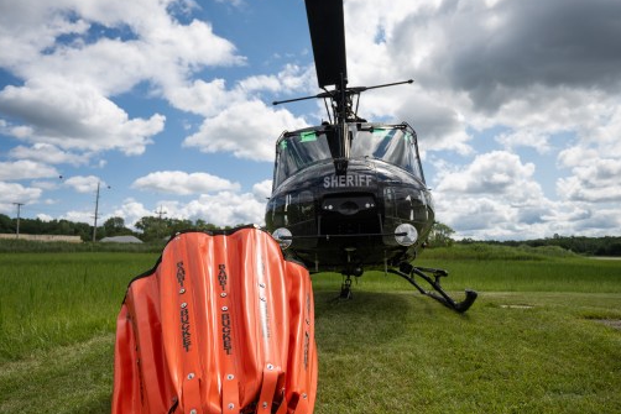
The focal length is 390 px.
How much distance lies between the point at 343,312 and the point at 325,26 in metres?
3.94

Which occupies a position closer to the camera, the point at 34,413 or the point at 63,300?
the point at 34,413

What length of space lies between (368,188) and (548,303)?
4883mm

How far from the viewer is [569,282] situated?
13430 millimetres

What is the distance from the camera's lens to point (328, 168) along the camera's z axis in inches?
209

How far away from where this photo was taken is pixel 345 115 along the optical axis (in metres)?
7.35

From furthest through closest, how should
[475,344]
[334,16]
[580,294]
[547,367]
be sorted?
[580,294]
[334,16]
[475,344]
[547,367]

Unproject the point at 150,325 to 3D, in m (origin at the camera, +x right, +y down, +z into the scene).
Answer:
(-0.85, 0.63, 2.13)

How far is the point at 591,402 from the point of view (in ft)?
7.84

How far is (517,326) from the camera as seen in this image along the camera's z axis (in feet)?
14.8

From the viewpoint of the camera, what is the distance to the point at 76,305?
22.1ft

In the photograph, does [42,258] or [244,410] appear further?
[42,258]

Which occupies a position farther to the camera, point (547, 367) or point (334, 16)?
point (334, 16)

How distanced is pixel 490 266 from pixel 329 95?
48.5 ft

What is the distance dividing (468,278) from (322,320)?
33.9 ft

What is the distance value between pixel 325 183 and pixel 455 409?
10.4ft

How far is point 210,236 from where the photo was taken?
248 centimetres

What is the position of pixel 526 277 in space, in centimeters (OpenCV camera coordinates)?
(810, 264, 1422)

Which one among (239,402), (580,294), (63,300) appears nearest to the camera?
(239,402)

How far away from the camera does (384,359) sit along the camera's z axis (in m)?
3.49

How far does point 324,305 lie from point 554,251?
134 ft

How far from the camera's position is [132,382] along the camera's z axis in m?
2.09

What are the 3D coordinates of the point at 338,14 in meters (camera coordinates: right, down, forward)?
(0.35, -2.35, 4.89)
